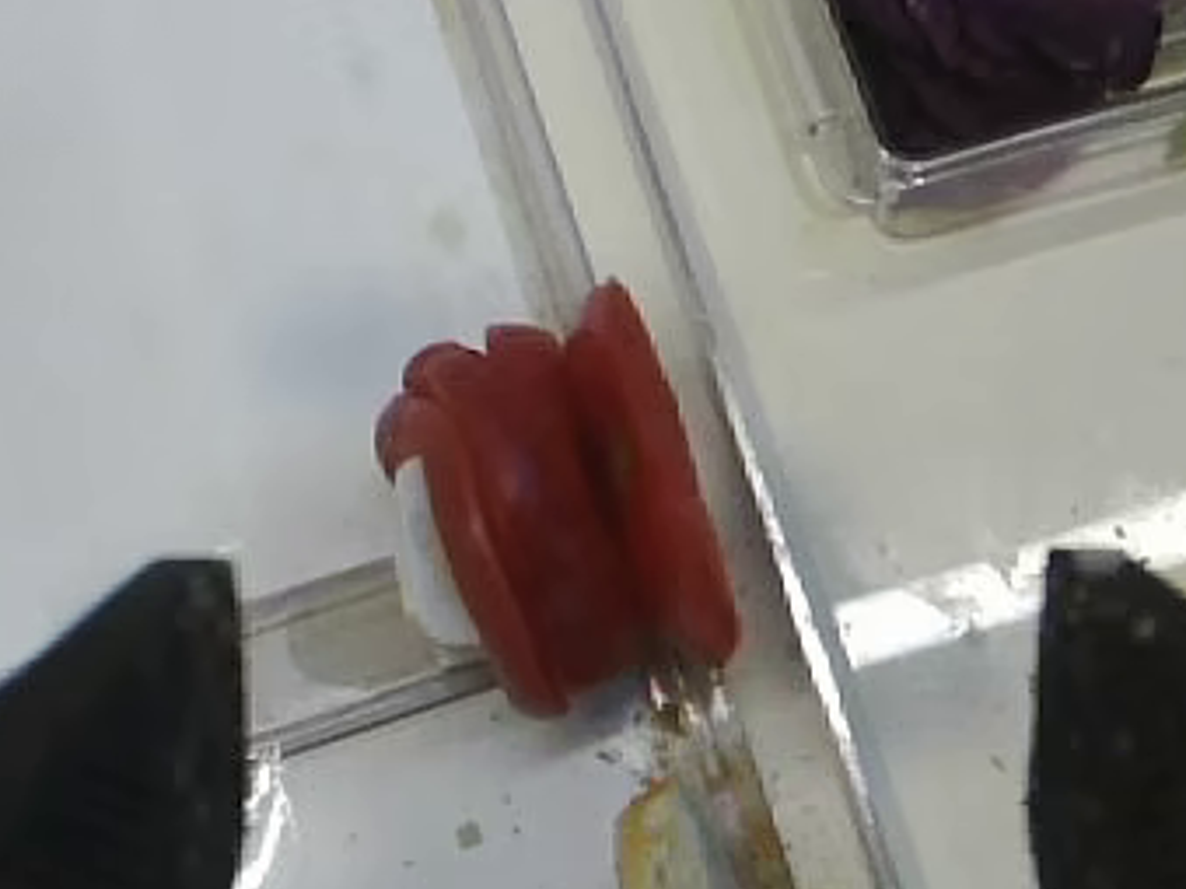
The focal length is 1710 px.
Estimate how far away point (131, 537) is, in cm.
39.8
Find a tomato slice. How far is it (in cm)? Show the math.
Position in the image: (627, 407)
Edge pixels: (591, 294), (700, 660)
Size in the image = √((700 - 591)² + (660 - 294)²) = 382 px
Actual size ≈ 7.8 cm
Distance = focal length · actual size / size in the image = 1710 · 7.8 / 382 = 34.9 cm
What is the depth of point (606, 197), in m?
0.43
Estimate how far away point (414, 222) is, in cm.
42.8
